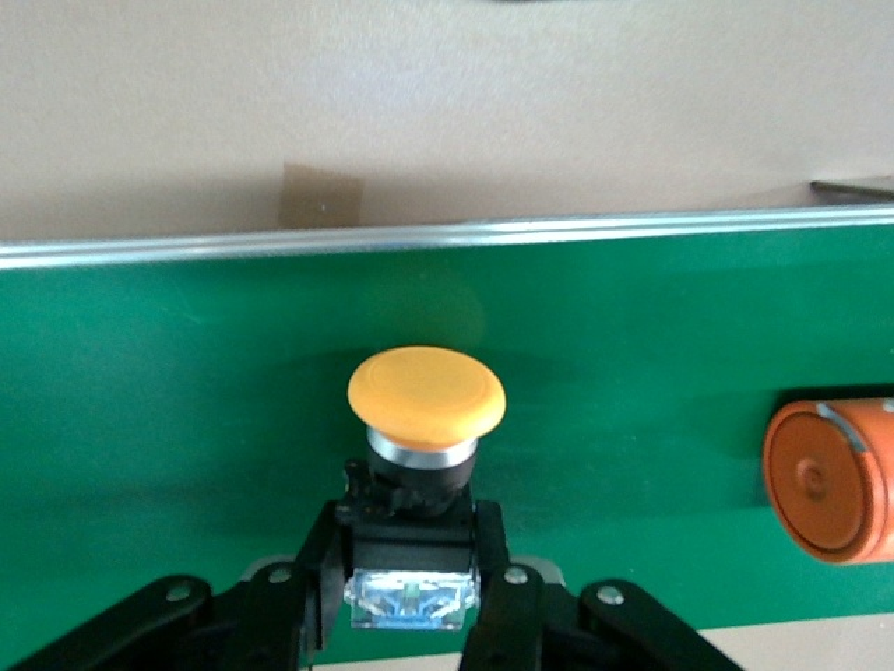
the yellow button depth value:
5.2 inches
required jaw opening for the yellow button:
1.5 inches
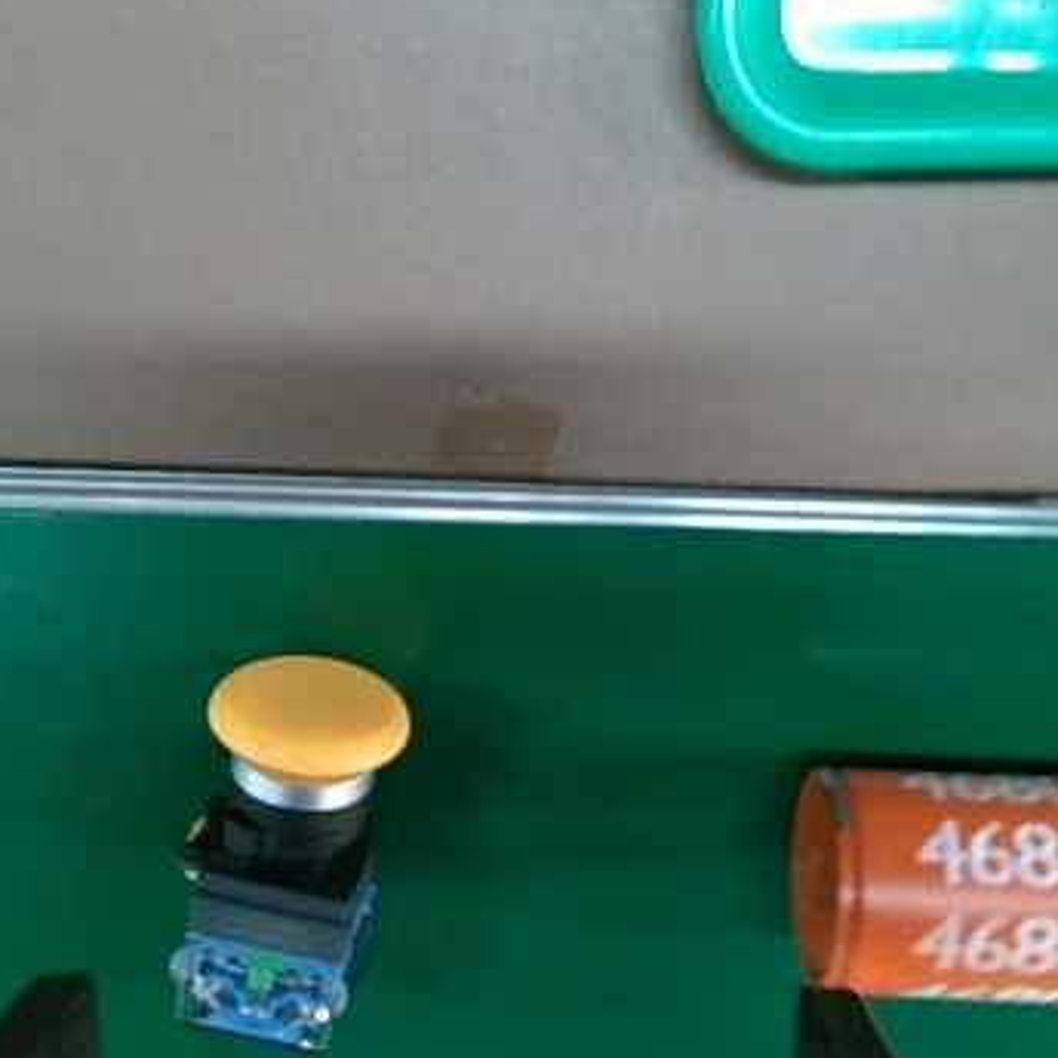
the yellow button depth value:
8.9 inches
